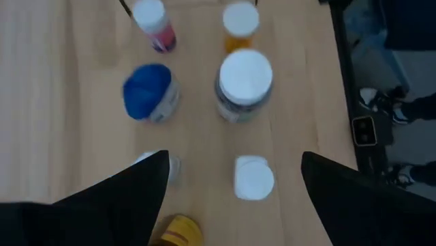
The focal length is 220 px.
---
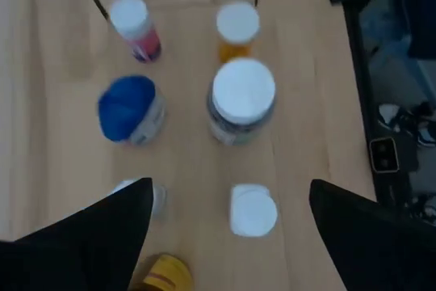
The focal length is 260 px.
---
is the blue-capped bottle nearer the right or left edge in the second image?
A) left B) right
A)
